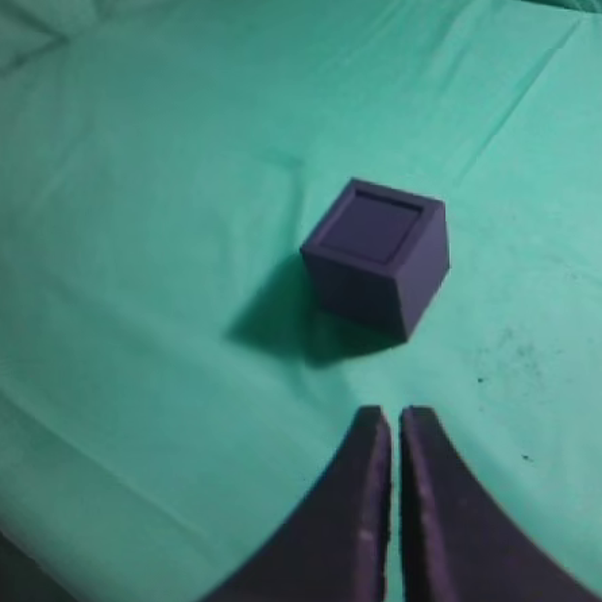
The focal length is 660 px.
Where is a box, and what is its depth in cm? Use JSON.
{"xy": [375, 257], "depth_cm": 46.0}
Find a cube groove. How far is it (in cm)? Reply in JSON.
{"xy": [375, 223], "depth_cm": 48.2}
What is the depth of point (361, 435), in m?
0.102
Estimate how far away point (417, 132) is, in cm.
67.1
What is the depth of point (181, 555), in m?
0.418
